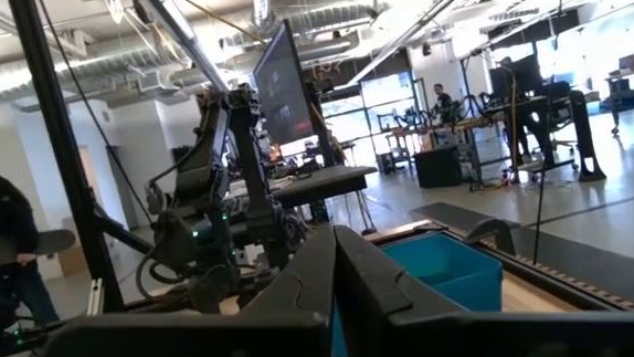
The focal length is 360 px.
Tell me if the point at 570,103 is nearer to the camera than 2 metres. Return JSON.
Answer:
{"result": false}
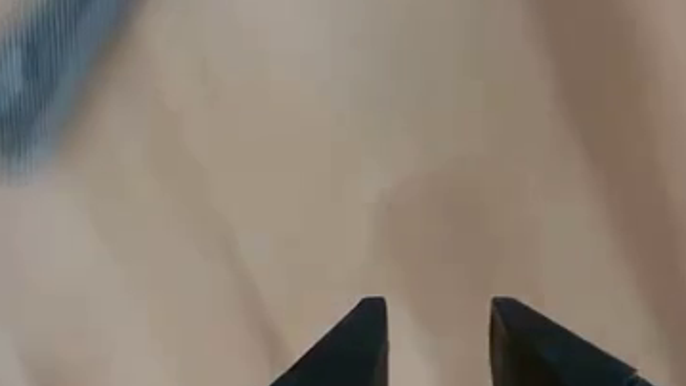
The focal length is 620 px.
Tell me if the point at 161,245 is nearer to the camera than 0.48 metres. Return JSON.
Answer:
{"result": true}
